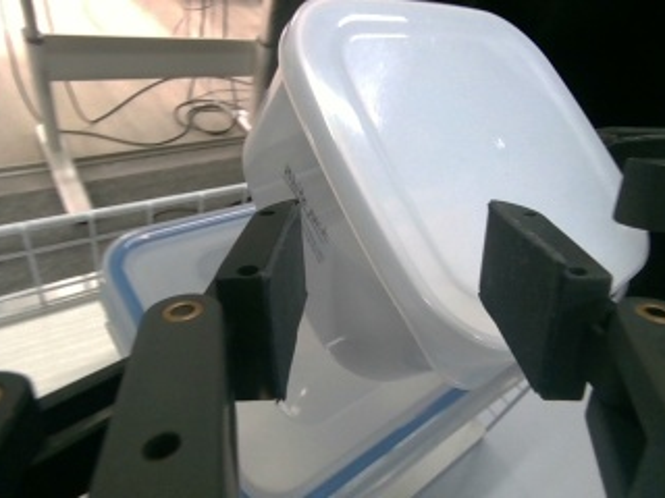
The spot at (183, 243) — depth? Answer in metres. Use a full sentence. The spot at (183, 243) is at a depth of 0.182 m.
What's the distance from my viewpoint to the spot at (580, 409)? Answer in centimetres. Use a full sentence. The spot at (580, 409) lies at roughly 50.1 cm from the camera.
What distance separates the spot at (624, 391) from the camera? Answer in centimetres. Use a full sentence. Measured from the camera, the spot at (624, 391) is 6.6 cm away.
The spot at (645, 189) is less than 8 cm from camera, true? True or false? false
